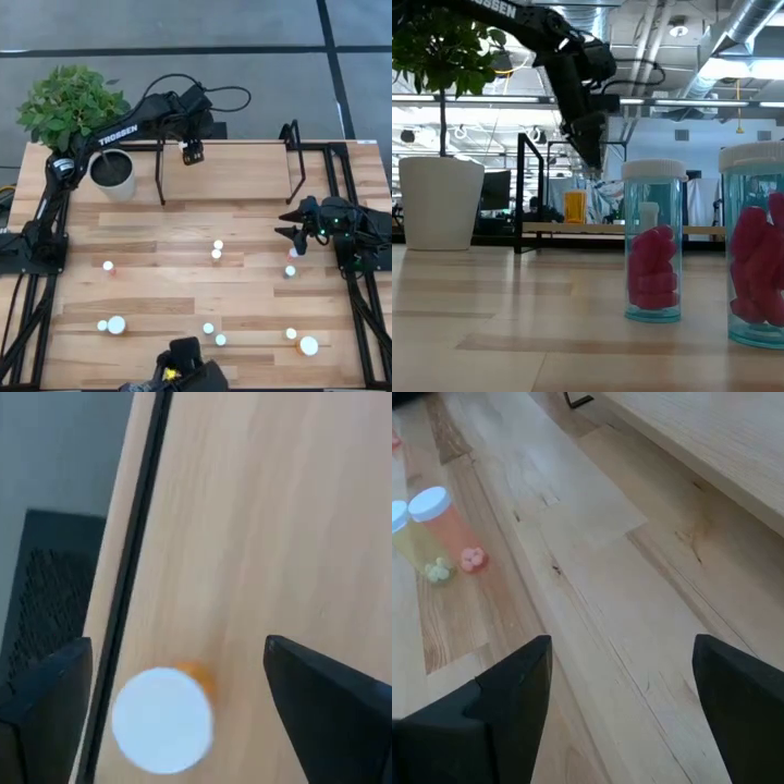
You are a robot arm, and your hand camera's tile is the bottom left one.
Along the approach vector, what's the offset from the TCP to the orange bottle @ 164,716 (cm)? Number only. 3.1
